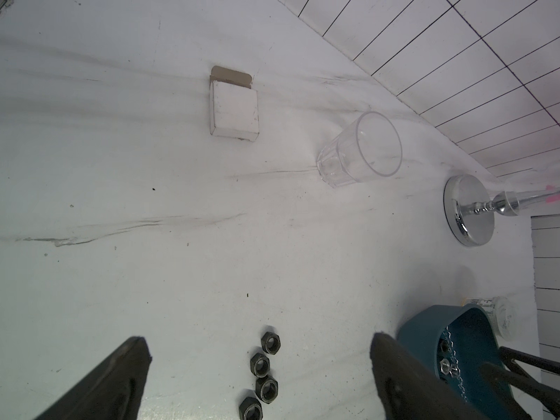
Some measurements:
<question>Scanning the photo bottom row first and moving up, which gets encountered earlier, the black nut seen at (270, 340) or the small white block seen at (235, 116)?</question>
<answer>The black nut</answer>
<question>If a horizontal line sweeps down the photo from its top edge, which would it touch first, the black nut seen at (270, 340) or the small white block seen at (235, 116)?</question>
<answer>The small white block</answer>
